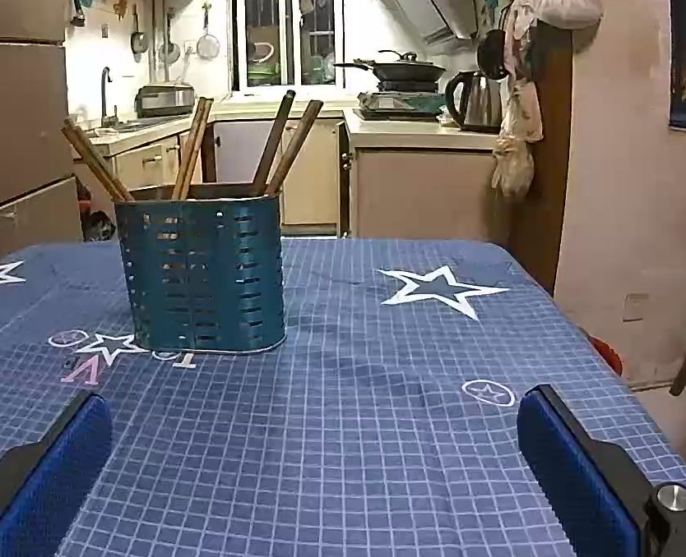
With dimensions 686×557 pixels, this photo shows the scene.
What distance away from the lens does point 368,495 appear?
28.5 cm

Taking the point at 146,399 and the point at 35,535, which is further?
the point at 146,399

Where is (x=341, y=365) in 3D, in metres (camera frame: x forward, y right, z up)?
(0.427, -0.001, -0.074)

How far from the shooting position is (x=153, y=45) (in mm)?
2983

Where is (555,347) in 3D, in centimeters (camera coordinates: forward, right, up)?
(44.4, 19.9, -6.7)

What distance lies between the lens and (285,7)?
314.9 cm

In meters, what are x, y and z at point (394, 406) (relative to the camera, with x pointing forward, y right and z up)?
(0.372, 0.039, -0.096)

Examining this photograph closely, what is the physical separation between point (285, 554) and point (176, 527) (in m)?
0.065

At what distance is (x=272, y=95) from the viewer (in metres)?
3.245

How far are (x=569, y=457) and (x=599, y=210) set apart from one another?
1.438 meters

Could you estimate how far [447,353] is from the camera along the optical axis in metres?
0.443

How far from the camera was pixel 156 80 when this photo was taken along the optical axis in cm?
306.8

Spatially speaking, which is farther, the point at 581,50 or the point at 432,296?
the point at 581,50

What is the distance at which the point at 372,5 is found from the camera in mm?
3044

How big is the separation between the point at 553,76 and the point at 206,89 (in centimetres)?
259.5

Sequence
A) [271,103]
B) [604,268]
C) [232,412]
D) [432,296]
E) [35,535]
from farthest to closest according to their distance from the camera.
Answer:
[271,103] → [604,268] → [432,296] → [232,412] → [35,535]

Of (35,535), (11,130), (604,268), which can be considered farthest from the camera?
(604,268)

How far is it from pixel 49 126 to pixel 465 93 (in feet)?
4.271

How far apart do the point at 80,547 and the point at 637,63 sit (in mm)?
1564

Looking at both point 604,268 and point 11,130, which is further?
point 604,268

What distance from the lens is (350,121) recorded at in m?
1.969

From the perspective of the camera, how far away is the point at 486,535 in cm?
25.0

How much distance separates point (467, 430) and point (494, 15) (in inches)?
71.91
